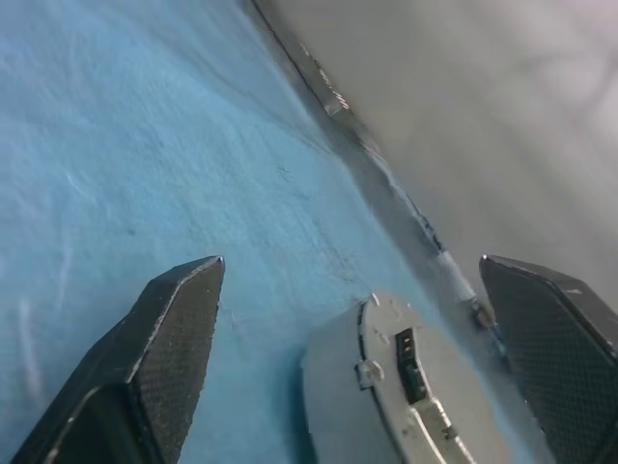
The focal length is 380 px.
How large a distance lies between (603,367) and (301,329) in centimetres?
13.4

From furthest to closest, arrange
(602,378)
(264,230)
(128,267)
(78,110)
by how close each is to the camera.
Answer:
(264,230), (78,110), (128,267), (602,378)

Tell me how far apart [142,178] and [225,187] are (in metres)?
0.061

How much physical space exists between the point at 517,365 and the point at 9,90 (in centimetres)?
17.0

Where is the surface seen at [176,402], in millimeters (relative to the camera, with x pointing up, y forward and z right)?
(-33, 73, -26)

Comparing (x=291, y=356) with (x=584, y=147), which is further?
(x=584, y=147)

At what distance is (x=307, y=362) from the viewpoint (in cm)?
15.3

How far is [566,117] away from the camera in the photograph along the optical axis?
0.502 metres

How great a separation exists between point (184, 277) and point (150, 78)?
0.177m

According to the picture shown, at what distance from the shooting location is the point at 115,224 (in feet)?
0.411

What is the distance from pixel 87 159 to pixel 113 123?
0.110ft

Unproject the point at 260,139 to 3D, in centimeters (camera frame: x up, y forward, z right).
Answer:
(7.7, 31.0, -4.0)

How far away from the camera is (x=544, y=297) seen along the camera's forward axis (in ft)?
0.248

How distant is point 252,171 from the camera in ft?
0.837

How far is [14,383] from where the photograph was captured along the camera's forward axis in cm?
7.5

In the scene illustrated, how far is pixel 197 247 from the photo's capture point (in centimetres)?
15.5

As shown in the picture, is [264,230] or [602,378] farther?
[264,230]

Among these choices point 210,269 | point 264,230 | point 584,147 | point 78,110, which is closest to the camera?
point 210,269

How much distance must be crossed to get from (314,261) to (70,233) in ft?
0.519

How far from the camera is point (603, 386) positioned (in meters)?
0.062

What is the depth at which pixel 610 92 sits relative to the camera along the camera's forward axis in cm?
47.2

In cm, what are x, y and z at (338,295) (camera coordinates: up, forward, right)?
(-4.0, 24.5, 1.9)

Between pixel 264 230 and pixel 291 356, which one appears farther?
pixel 264 230
